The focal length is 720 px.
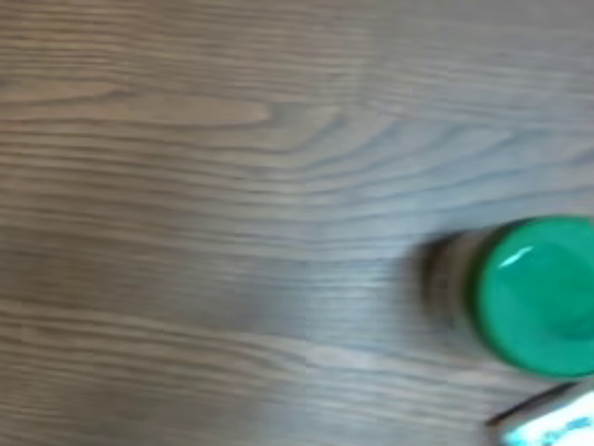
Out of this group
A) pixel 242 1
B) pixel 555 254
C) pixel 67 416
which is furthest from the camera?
pixel 242 1

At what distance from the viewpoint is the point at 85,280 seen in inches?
14.86

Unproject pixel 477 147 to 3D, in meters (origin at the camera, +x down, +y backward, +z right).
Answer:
(-0.039, -0.400, 0.092)

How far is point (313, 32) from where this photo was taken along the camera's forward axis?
0.399m

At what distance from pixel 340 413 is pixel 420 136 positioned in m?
0.151

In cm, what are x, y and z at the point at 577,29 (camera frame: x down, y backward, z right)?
(-10.1, -41.0, 14.3)

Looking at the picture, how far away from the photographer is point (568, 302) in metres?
0.309

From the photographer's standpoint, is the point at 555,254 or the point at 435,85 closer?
the point at 555,254

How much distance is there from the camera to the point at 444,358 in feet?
1.277

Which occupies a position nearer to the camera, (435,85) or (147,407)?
(147,407)

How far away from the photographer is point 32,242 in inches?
14.83

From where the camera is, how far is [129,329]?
377 millimetres

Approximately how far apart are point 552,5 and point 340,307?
0.639 ft

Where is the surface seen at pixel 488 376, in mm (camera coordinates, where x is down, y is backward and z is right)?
(79, -390, 96)

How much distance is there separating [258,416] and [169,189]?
12.9 centimetres

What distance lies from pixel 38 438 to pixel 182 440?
78mm

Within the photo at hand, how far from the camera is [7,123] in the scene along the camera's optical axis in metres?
0.381

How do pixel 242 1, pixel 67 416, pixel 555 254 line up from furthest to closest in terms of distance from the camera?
pixel 242 1
pixel 67 416
pixel 555 254

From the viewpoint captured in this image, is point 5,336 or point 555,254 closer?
point 555,254

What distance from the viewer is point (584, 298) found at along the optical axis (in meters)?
0.309

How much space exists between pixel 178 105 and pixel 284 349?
5.63 inches

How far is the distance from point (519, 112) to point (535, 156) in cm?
2.5

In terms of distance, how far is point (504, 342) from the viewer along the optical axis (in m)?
0.306
